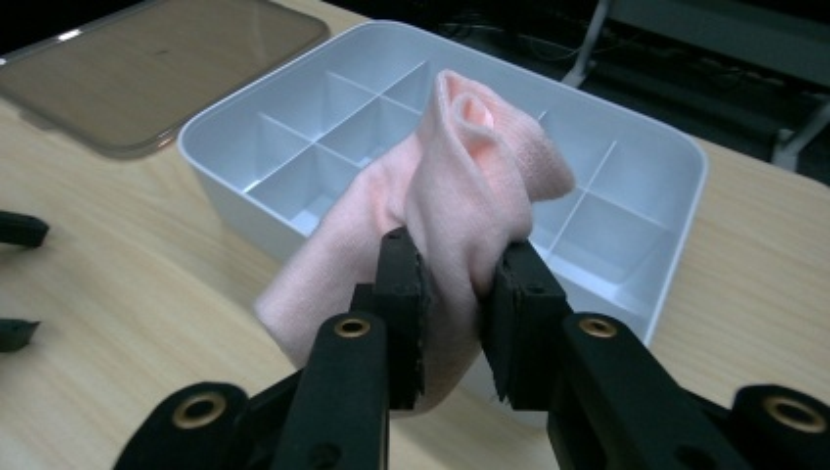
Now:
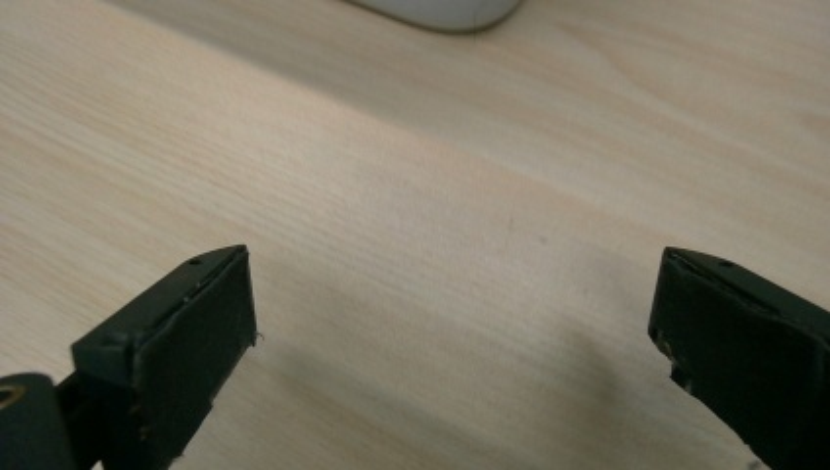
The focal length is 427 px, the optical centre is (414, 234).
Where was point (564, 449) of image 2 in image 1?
out of view
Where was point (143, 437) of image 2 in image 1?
on the gripper
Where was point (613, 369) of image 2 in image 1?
out of view
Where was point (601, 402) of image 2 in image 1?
out of view
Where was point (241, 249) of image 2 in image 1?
on the gripper
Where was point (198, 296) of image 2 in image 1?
on the gripper
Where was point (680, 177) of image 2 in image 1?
out of view
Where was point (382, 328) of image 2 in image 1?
out of view
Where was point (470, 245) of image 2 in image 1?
out of view
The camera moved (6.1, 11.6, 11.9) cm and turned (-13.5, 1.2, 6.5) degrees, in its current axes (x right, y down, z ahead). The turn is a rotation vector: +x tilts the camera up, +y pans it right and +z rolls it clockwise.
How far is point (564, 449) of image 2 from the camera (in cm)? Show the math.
Same point in image 1: out of view, so can't triangulate
Depth ≈ 10.0 cm
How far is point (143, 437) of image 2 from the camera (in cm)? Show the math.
Same point in image 1: it moves with the camera, so can't triangulate
Depth ≈ 5.7 cm
